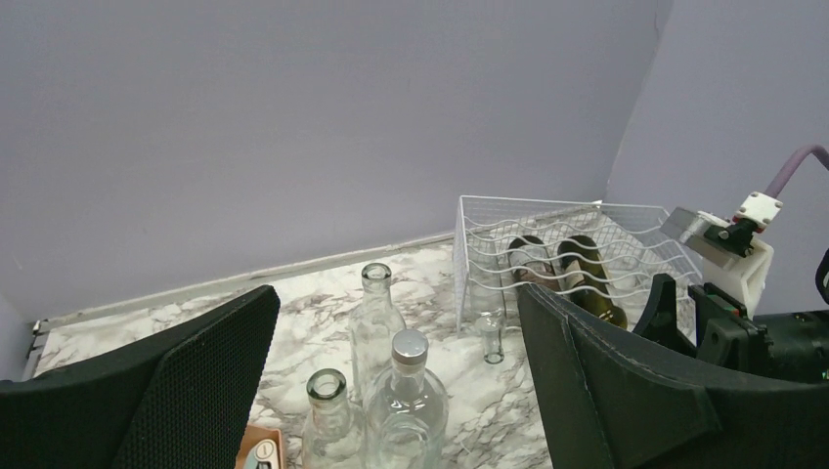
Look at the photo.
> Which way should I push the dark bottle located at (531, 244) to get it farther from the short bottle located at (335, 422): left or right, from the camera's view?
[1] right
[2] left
1
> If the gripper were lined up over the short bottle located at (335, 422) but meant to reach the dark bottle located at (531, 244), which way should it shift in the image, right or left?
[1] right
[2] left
1
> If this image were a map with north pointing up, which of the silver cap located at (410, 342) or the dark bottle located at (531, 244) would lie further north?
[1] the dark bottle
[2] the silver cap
1
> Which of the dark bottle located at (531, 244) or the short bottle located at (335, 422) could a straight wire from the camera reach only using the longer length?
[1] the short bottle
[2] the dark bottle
2
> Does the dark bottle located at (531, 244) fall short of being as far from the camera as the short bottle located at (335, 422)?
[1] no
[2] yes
1
